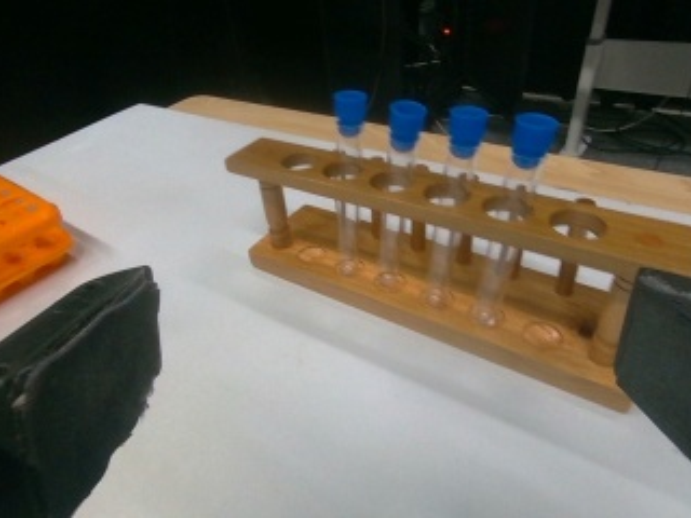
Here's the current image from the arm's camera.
What's the as-the-crow-flies distance from the wooden rack at pixel (x=465, y=232) to point (x=560, y=283) in meters? Digits only.
0.09
If I'm looking through this camera, how far away is the wooden rack at pixel (x=465, y=232) in meters? Digits only.
0.22
Out of point (x=130, y=57) and point (x=385, y=374), which is closer in?
point (x=385, y=374)
Checking: how far is point (x=281, y=89) from my camera right now in meters? Digits only.
1.66
